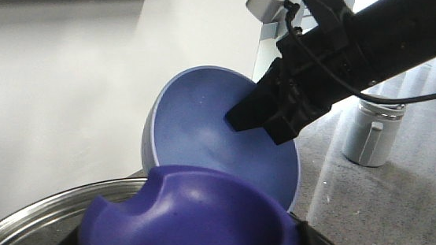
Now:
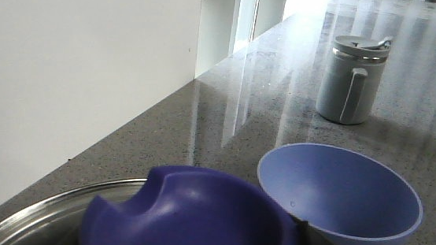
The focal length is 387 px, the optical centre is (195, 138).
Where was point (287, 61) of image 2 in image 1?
hidden
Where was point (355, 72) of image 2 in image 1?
[372, 125]
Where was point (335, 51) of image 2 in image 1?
[360, 107]
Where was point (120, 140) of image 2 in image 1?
hidden
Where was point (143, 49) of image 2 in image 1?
hidden
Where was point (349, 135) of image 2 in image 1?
[364, 175]
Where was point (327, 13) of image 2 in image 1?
hidden
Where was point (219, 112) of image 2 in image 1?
hidden
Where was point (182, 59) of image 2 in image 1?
hidden
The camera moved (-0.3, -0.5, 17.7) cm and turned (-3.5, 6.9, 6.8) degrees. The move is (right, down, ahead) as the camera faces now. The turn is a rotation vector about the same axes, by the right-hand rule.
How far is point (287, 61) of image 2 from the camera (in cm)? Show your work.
Match in image 1: hidden, so can't triangulate
Depth ≈ 89.0 cm
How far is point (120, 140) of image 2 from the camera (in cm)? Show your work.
Match in image 1: hidden, so can't triangulate
Depth ≈ 51.7 cm
